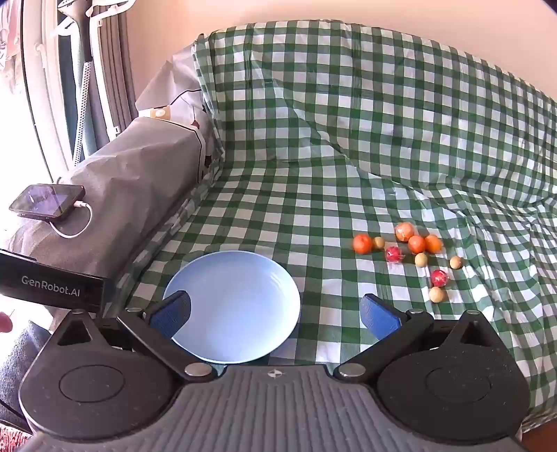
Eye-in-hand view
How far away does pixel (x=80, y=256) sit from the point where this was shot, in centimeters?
28.2
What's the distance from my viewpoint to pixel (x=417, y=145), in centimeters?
60.4
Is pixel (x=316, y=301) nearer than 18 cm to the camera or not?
No.
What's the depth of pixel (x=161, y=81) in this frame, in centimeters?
64.6
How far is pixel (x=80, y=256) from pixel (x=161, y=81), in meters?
0.624
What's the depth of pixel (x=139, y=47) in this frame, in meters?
0.737
